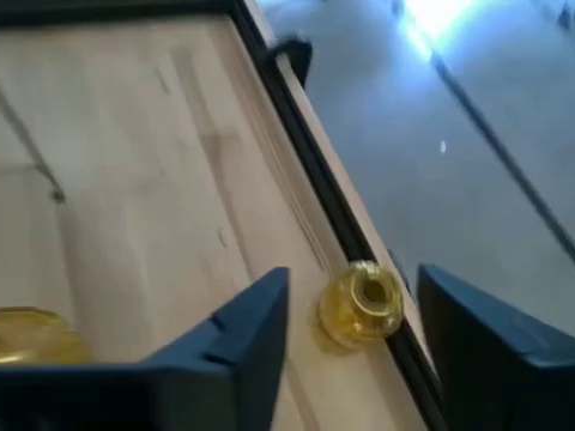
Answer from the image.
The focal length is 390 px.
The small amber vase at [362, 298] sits 0.183 m from the gripper's fingertips.
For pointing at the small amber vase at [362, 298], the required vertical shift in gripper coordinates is down.
